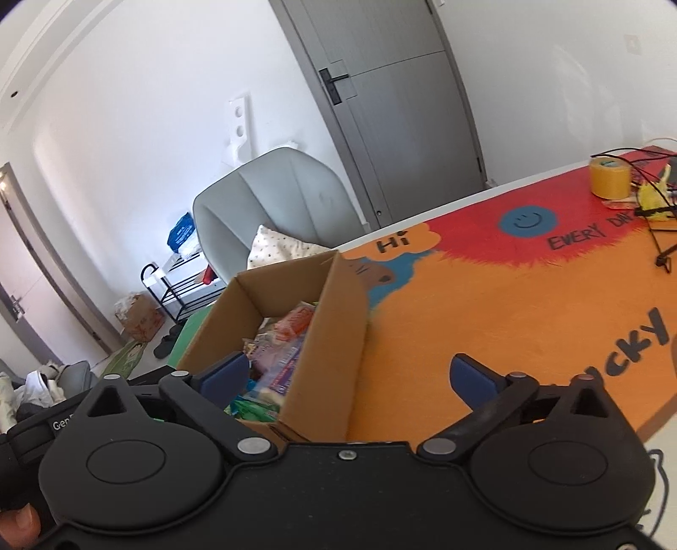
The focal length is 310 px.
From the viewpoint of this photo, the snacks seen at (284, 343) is 336 millimetres away.
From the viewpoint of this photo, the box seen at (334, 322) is 279 millimetres away.
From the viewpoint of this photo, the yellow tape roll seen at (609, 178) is 345 millimetres away.
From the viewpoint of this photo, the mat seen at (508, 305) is 313 millimetres away.
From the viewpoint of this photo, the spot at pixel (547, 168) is 1108 millimetres away.
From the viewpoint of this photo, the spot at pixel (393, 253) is 482 millimetres away.
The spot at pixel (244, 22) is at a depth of 1274 millimetres.
